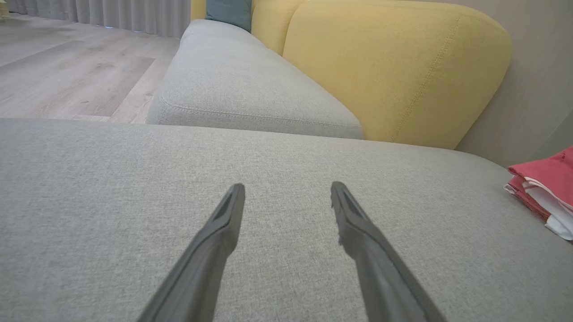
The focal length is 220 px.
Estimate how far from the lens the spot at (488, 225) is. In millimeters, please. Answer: 255 mm
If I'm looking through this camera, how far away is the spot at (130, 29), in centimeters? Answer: 270.9 cm
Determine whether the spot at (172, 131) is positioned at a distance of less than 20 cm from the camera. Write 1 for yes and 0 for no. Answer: 0
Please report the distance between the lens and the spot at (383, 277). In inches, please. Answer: 2.4 in
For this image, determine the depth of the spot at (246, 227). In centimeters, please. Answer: 17.6 cm
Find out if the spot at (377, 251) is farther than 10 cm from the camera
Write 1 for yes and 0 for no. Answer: 0
